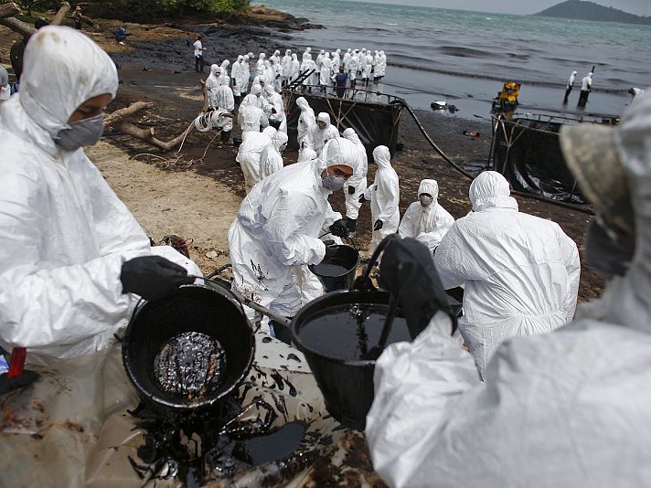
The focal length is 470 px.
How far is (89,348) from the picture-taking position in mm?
1931

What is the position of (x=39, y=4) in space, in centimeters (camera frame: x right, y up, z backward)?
(-2029, 1704, -3301)

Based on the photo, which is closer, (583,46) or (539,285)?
(539,285)

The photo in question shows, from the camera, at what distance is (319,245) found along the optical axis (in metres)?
3.75

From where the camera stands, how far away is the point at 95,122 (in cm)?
188

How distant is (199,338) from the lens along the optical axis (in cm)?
203

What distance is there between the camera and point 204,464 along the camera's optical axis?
1756 millimetres

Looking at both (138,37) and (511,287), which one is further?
(138,37)

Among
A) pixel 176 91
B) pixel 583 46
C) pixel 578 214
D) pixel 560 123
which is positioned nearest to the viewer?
pixel 578 214

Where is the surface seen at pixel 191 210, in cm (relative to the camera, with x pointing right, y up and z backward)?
(-213, 53, -742)

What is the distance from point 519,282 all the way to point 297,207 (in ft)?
5.42

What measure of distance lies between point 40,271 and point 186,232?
5.14 m

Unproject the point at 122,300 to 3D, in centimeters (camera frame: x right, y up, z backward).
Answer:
(-74, -20, -169)

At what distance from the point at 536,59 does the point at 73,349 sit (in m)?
55.2

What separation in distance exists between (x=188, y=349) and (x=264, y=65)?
19.9 metres

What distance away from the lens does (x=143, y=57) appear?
27064 millimetres

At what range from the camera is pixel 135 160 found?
9377 mm

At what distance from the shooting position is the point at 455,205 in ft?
29.2

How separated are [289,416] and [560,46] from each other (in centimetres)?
8003

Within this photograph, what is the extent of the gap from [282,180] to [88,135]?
204 cm

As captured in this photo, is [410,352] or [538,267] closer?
[410,352]

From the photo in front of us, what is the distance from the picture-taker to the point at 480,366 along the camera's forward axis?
3198 millimetres

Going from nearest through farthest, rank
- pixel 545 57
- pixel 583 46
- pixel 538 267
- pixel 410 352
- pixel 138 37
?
pixel 410 352, pixel 538 267, pixel 138 37, pixel 545 57, pixel 583 46
